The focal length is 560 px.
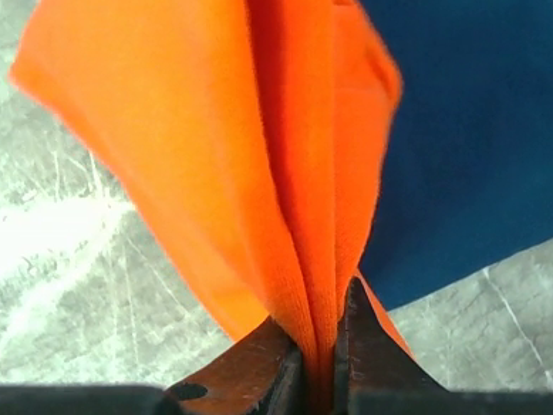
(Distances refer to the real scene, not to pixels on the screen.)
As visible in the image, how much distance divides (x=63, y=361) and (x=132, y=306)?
5.0 centimetres

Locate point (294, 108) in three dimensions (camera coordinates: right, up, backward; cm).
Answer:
(0.5, 2.3, -13.3)

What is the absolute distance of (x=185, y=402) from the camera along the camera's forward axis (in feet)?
0.23

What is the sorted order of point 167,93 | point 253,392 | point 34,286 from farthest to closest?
point 34,286 → point 167,93 → point 253,392

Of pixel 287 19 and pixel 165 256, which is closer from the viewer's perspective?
pixel 287 19

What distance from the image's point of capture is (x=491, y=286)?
0.34 m

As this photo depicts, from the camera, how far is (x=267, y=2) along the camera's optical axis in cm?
13.8

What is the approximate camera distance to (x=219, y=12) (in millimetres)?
138

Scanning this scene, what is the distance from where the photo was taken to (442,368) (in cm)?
34.3

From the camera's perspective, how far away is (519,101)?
0.30 metres

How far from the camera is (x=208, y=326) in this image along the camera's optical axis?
332 mm

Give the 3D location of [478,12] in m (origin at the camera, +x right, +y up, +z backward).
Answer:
(0.109, 0.106, -0.291)

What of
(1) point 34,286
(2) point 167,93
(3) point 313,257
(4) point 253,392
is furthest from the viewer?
(1) point 34,286

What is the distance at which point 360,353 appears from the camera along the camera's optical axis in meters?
0.09

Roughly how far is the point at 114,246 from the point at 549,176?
0.819ft

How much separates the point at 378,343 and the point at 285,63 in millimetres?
73

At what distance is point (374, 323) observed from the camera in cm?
10.5

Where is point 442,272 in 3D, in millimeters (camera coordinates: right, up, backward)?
(94, -37, -307)

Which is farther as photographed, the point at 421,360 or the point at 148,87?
the point at 421,360

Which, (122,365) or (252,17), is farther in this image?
(122,365)

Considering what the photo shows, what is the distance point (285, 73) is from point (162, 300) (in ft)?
0.73

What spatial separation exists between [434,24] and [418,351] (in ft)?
0.64

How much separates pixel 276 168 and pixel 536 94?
8.95 inches
